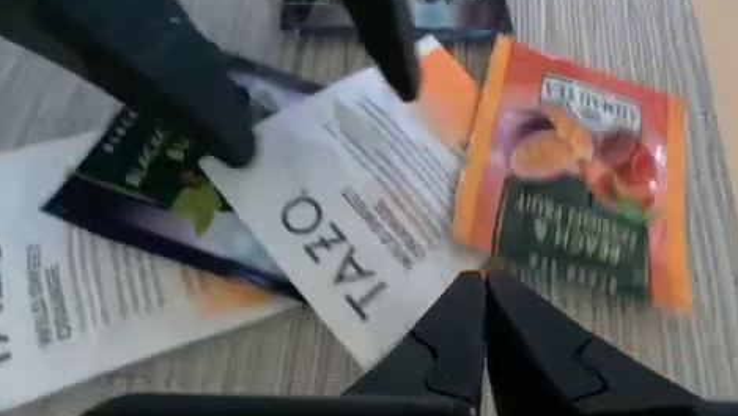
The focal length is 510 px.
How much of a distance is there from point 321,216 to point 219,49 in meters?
0.065

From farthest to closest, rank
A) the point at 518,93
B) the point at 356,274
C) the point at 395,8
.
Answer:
the point at 518,93, the point at 356,274, the point at 395,8

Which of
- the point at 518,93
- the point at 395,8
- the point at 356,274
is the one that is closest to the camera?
the point at 395,8

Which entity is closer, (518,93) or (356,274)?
(356,274)

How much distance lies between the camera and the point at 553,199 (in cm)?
13.3

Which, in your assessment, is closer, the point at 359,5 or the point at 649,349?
the point at 359,5

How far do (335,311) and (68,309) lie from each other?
6.4 cm

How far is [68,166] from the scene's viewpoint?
0.474 feet

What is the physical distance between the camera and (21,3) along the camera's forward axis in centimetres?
9.1

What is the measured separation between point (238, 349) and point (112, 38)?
0.073m

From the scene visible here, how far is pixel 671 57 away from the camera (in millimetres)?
166

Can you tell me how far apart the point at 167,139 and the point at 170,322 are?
0.155 feet

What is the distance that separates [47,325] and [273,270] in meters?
0.054

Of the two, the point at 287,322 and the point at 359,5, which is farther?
the point at 287,322

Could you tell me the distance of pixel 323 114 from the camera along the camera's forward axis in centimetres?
14.2

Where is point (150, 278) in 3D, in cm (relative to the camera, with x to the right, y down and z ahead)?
(-5.4, 1.7, 13.1)

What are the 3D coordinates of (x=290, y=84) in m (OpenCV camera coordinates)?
(-0.022, -0.035, 0.149)

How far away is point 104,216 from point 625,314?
137mm

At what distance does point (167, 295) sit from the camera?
0.130 metres

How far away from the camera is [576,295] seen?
0.132m

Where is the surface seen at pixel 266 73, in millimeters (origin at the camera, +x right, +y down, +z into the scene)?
(-29, -39, 151)

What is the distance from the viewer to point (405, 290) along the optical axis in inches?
4.92

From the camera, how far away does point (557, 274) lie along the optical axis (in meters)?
0.126
